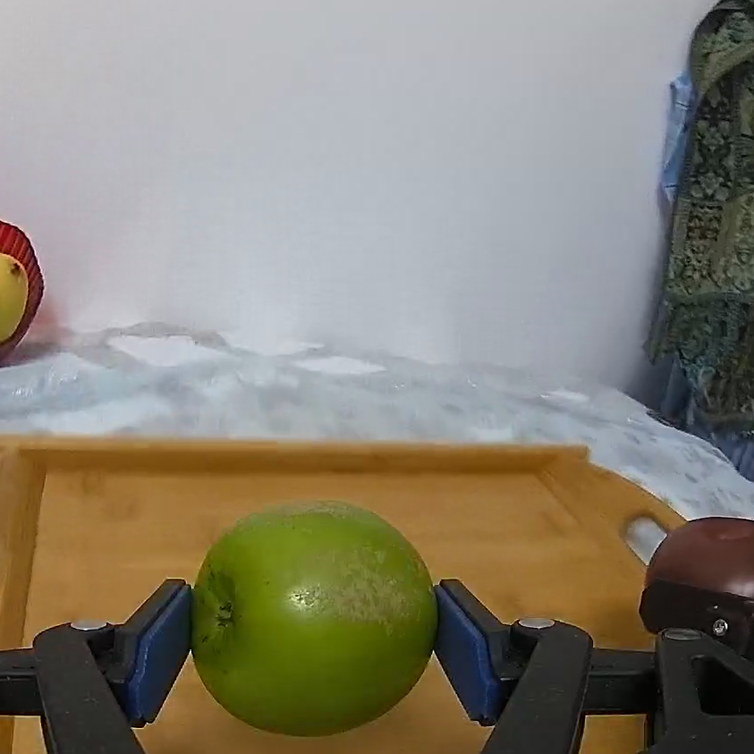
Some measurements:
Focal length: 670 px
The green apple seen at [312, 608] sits 0.128 m from the camera.
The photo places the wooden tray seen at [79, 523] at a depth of 0.306 m.
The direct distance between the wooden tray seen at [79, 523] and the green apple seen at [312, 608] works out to 0.211 m.
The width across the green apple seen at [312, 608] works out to 0.052 m.
